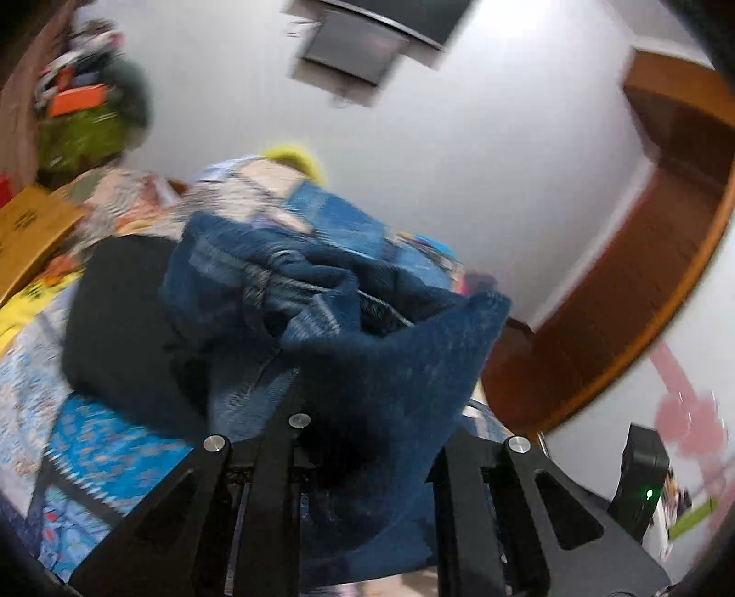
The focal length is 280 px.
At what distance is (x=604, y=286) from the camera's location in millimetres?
1489

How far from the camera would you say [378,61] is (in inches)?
34.33

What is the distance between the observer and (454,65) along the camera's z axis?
36.47 inches

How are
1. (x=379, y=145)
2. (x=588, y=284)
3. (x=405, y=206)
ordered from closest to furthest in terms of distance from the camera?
1. (x=379, y=145)
2. (x=405, y=206)
3. (x=588, y=284)

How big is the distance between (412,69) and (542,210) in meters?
1.11

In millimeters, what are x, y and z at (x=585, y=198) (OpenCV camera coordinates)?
(1436, -648, 1366)

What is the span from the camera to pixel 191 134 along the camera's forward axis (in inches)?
40.52

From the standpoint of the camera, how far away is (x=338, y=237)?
0.62 m

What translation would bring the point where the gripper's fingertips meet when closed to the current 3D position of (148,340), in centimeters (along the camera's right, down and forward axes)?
(-23.5, 1.3, 10.2)

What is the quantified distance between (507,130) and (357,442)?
1.56 meters

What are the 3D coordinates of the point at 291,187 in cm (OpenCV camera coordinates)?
(-17.6, -25.3, 60.1)

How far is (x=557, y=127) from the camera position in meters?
1.09

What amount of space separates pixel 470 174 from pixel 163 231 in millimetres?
1374

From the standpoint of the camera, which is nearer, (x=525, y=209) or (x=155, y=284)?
(x=155, y=284)

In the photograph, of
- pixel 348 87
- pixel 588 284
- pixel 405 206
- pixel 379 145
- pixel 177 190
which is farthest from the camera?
pixel 588 284

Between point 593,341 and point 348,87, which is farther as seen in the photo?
point 593,341

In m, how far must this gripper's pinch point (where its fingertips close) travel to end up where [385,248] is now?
0.55

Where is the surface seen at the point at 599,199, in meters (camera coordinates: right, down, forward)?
(1.592, -0.669, 1.364)

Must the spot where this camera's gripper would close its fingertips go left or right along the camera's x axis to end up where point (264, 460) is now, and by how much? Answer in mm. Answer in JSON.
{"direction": "left", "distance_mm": 26}

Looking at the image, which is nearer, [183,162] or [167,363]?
[167,363]

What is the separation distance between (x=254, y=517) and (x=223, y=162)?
66.3cm

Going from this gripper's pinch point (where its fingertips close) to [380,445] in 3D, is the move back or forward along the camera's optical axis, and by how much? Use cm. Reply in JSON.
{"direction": "back", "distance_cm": 6.7}

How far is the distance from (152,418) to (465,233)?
1.62m

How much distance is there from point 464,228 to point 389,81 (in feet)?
2.95

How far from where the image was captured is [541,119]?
41.97 inches

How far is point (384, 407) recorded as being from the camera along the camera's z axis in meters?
0.07

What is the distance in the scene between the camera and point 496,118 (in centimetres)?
109.1
